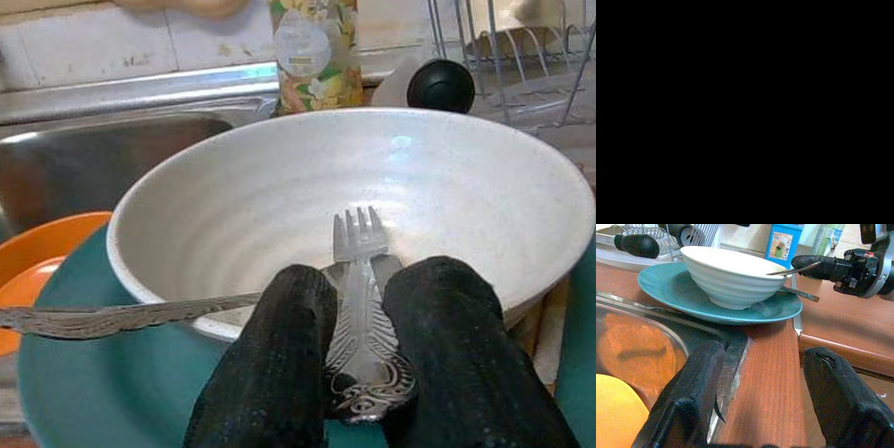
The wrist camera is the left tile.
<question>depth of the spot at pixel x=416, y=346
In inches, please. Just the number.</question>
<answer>2.9</answer>
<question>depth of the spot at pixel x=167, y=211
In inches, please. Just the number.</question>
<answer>8.1</answer>
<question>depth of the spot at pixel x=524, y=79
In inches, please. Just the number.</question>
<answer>16.8</answer>
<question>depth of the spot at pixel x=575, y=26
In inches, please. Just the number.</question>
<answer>19.9</answer>
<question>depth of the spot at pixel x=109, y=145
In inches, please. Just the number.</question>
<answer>22.4</answer>
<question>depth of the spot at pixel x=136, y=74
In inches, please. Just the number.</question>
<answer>24.7</answer>
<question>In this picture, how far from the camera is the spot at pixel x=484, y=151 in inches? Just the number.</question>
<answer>8.3</answer>
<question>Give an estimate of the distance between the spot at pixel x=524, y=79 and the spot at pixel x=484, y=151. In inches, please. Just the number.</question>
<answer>10.3</answer>
